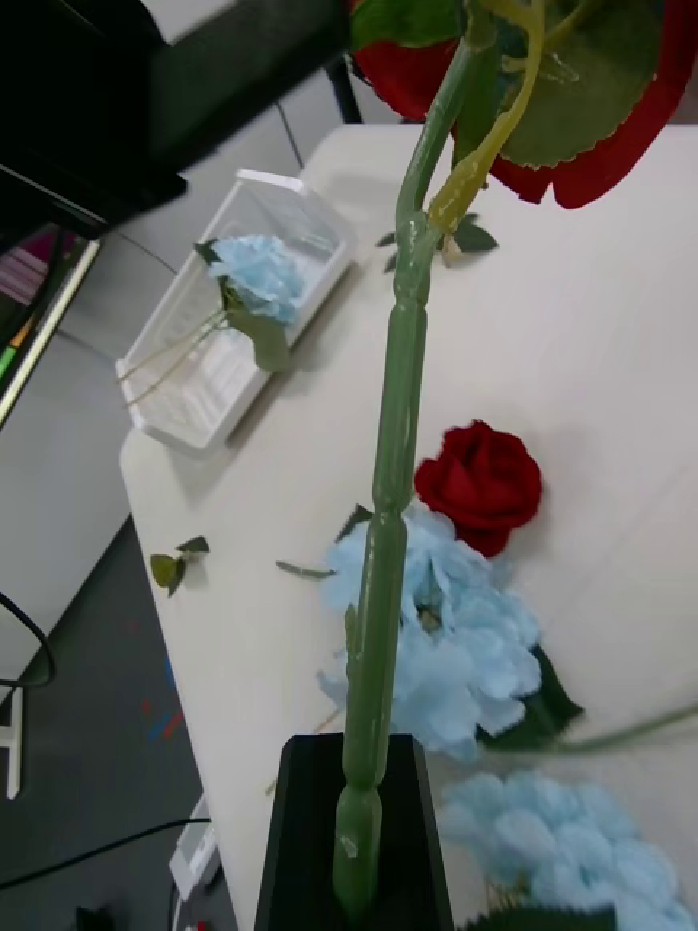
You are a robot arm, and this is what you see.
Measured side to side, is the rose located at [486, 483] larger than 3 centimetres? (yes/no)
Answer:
Yes
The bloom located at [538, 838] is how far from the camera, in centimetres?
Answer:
The depth is 26.6 centimetres.
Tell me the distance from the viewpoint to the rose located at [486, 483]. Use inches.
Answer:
15.5 inches or so.
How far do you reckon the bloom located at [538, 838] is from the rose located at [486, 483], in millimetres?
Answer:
~208 millimetres
